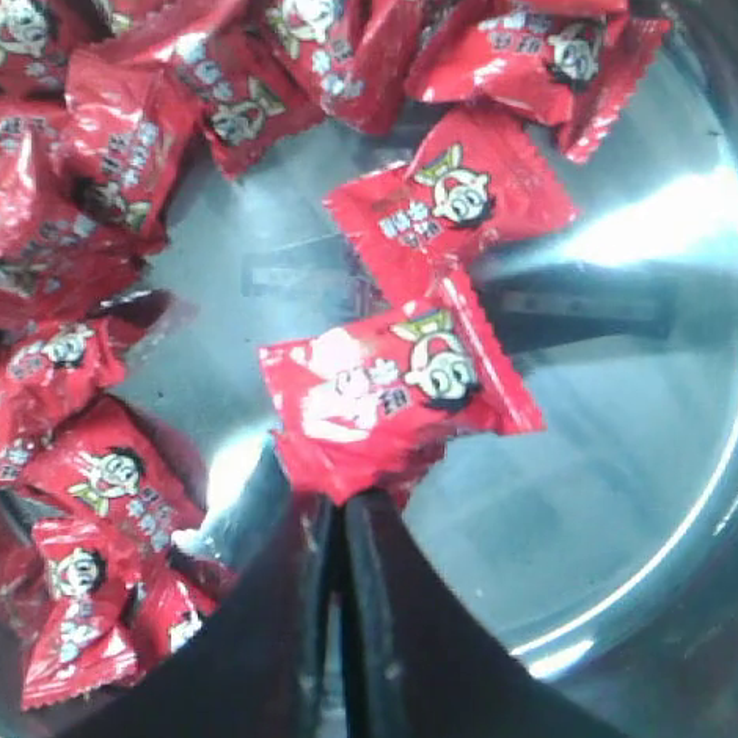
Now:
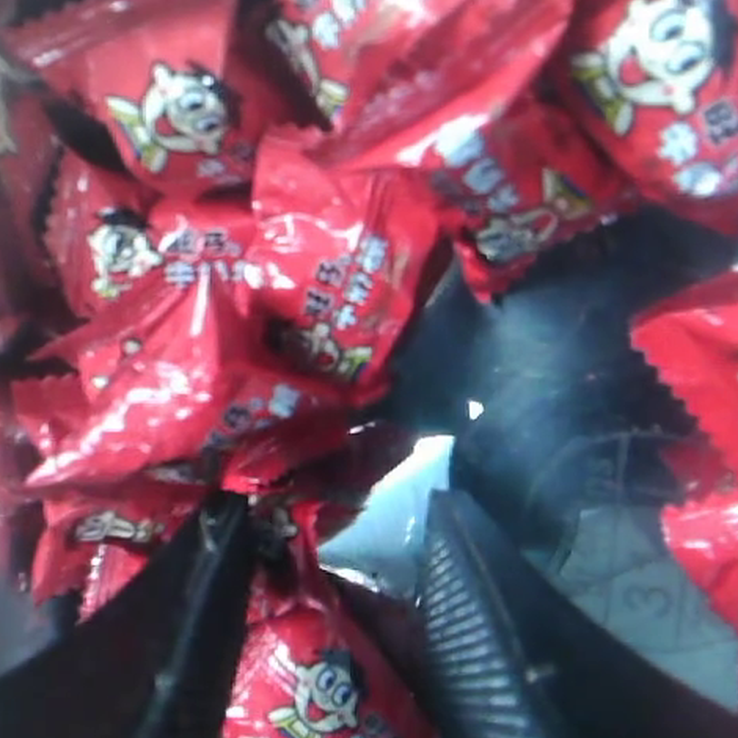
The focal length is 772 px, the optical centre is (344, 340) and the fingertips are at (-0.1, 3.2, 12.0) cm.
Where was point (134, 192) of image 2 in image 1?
out of view
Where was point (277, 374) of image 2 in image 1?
[79, 210]
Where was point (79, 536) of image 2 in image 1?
out of view
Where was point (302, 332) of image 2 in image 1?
[99, 188]
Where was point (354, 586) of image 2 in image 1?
[139, 412]
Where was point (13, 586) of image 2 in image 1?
out of view
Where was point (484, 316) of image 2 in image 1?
[231, 193]
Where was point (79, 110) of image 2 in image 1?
out of view
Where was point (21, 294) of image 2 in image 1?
out of view
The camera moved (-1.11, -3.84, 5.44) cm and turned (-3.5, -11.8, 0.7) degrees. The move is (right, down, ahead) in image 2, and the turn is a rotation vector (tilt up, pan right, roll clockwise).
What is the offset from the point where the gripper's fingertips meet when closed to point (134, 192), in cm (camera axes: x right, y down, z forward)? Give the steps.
In image 1: out of view, so can't triangulate
Depth by eye ≈ 10.8 cm
Right of the camera = (x − centre x) × depth / focal length = (134 − 344) × 10.8 / 772 = -2.9 cm
Down from the camera = (y − centre y) × depth / focal length = (192 − 340) × 10.8 / 772 = -2.1 cm
From the fingertips = (right, down, depth) − fingertips = (-2.9, -2.1, 10.8) − (-0.1, 3.2, 12.0) = (-2.8, -5.3, -1.2) cm
Between the fingers? no
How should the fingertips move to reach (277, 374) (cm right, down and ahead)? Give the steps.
In image 1: (79, 210)
Lens distortion: small
Corrected for the turn = (79, 210) rotated by (3.5, 11.8, -0.7) degrees = (243, 170)
Parallax in y = 170 − 374 = -204 px
Pixels from centre = 170 − 340 = -170 px
Depth = (focal length × move down − pixels from centre × move ahead) / parallax = (772 × (-3.84) − (-170) × 5.44) / (-204) = (-2964.48 − (-924.8)) / (-204) = -2039.68 / (-204) = 10.0 cm
Right of the camera = (x − centre x) × depth / focal length = (277 − 344) × 10.0 / 772 = -0.9 cm
Down from the camera = (y − centre y) × depth / focal length = (374 − 340) × 10.0 / 772 = 0.4 cm
From the fingertips = (right, down, depth) − fingertips = (-0.9, 0.4, 10.0) − (-0.1, 3.2, 12.0) = (-0.8, -2.8, -2.0) cm
Between the fingers? no
